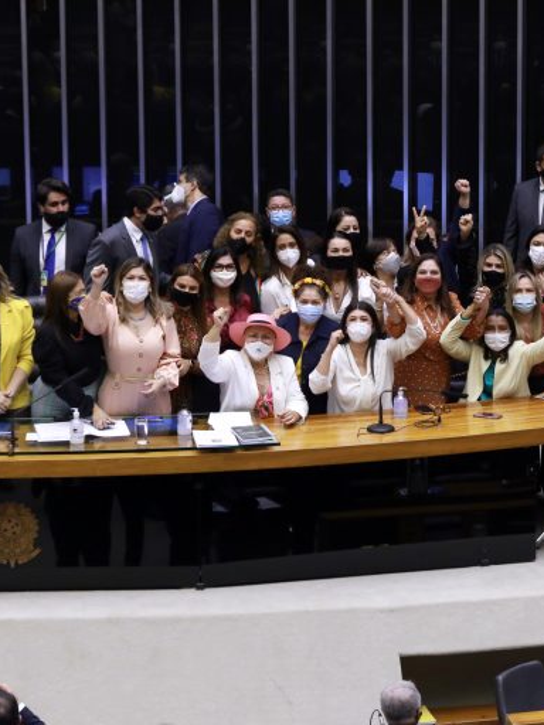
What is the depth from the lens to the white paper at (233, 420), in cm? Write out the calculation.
Edges: (207, 421), (253, 420)
Actual span parallel to the image plane ≈ 21.2 cm
Apparent span = √((253 − 207)² + (421 − 420)²) = 46 px
Focal length ≈ 2840 px
Depth = focal length × actual span ÷ apparent span = 2840 × 21.2 ÷ 46 = 1308.9 cm
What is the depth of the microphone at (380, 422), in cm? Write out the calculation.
Edges: (381, 392), (385, 434)
Actual span parallel to the image plane ≈ 19.7 cm
Apparent span = √((385 − 381)² + (434 − 392)²) = 42 px
Depth = focal length × actual span ÷ apparent span = 2840 × 19.7 ÷ 42 = 1332.1 cm
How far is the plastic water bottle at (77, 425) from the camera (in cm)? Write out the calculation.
Edges: (77, 408), (76, 447)
Actual span parallel to the image plane ≈ 17.2 cm
Apparent span = √((77 − 76)² + (447 − 408)²) = 39 px
Depth = focal length × actual span ÷ apparent span = 2840 × 17.2 ÷ 39 = 1252.5 cm
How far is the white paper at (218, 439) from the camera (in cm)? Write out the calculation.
Edges: (193, 440), (237, 439)
Actual span parallel to the image plane ≈ 19.5 cm
Apparent span = √((237 − 193)² + (440 − 439)²) = 44 px
Depth = focal length × actual span ÷ apparent span = 2840 × 19.5 ÷ 44 = 1258.6 cm
